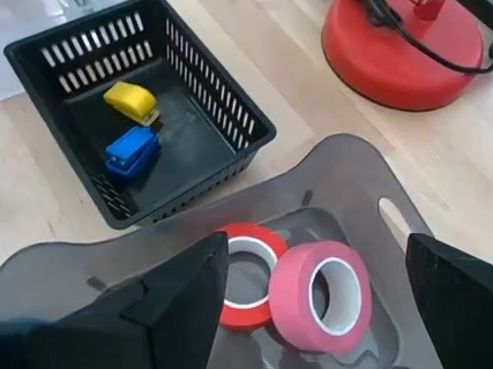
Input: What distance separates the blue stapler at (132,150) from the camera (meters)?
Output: 0.254 m
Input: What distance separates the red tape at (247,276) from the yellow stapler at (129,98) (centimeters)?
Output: 15.4 cm
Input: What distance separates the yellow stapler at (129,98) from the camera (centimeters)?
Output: 27.2 cm
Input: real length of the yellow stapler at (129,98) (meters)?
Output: 0.039 m
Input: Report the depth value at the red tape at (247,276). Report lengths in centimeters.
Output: 23.9 cm
